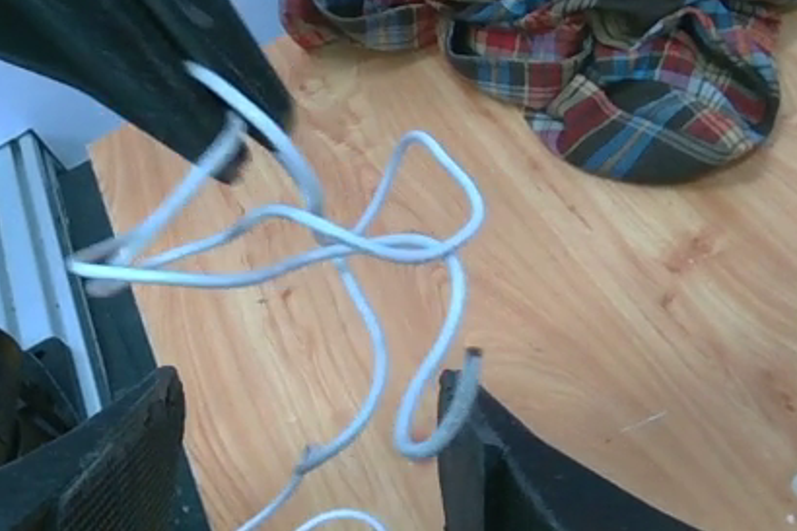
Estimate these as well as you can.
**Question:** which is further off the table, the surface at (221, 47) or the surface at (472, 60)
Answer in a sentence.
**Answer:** The one that's higher is the surface at (221, 47).

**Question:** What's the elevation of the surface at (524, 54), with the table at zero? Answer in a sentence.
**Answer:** Relative to the table, the height of the surface at (524, 54) is 2.8 centimetres.

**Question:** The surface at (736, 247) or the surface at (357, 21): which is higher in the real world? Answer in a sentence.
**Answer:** Of the surface at (736, 247) and the surface at (357, 21), the surface at (357, 21) is higher.

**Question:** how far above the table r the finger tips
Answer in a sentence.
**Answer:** To bring its tips level with the table, the hand must descend 25.8 centimetres.

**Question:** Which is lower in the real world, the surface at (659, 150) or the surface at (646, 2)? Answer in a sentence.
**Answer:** The one that's lower is the surface at (659, 150).

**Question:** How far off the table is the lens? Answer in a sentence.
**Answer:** The camera is 38.6 centimetres above the table.

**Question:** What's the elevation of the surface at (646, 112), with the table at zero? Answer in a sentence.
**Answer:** Measured up from the table, the surface at (646, 112) is at 2.0 centimetres.

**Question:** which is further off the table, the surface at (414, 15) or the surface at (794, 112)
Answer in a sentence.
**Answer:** Of the surface at (414, 15) and the surface at (794, 112), the surface at (414, 15) is higher.

